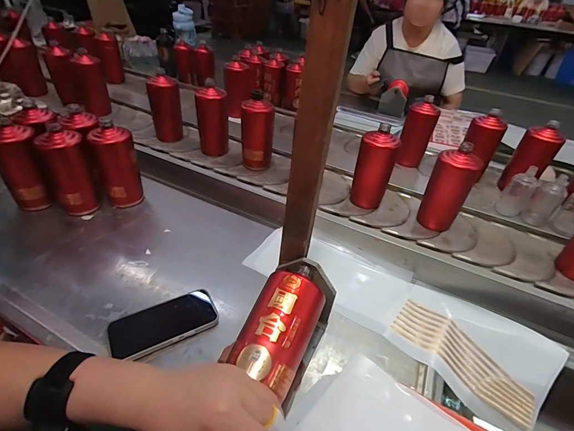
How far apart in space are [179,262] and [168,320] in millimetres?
142

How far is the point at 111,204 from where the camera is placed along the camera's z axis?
71.0 cm

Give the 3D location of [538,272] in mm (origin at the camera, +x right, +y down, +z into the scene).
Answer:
(496, 112, 623)

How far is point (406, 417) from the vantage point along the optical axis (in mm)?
407

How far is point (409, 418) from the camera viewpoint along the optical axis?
1.333 ft

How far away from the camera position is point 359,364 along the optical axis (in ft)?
1.503

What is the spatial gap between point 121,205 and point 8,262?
0.723 feet

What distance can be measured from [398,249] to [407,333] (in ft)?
0.627

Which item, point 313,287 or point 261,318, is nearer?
point 261,318

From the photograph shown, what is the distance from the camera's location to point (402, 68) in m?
1.360

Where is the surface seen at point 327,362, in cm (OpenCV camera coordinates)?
(6.0, 22.0, 47.2)

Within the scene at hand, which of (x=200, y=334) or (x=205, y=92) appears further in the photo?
(x=205, y=92)

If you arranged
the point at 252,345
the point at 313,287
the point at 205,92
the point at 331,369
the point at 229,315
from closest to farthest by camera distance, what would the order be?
1. the point at 252,345
2. the point at 313,287
3. the point at 331,369
4. the point at 229,315
5. the point at 205,92

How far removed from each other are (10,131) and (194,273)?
437 millimetres

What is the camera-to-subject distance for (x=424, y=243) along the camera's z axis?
0.680 m

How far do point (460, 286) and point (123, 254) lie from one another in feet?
2.170

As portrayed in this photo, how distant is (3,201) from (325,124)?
2.416 ft

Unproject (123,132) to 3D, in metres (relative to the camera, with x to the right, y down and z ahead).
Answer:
(-0.343, -0.173, 0.663)

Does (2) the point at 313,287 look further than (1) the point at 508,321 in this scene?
No

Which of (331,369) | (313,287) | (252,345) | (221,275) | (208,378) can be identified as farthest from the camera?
(221,275)

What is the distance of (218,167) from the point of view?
84.1 centimetres

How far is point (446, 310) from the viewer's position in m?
0.585

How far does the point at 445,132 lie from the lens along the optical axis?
117.0 centimetres
